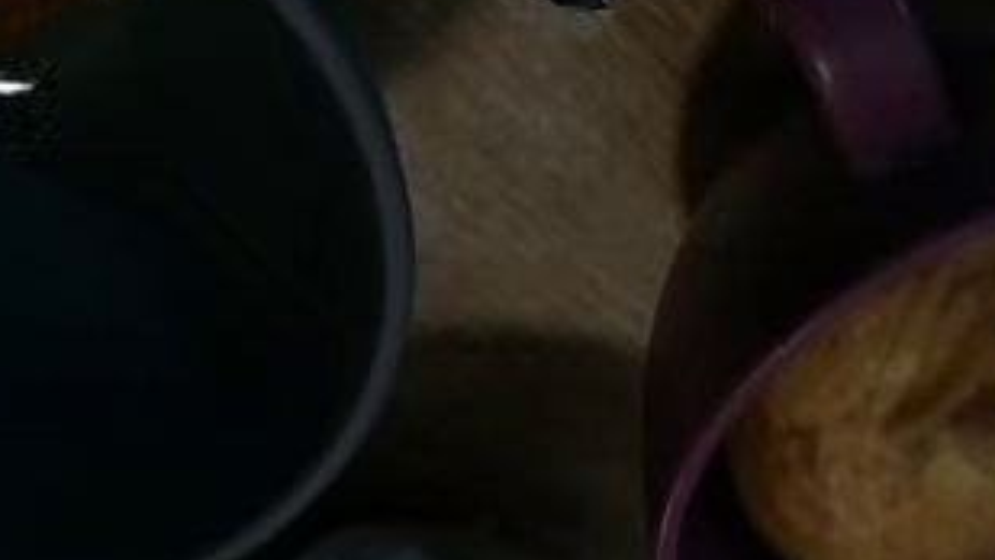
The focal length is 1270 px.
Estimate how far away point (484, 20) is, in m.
0.181
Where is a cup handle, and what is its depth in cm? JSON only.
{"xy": [851, 30], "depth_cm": 13.1}
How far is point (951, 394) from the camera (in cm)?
15.4
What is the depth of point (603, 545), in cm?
25.5
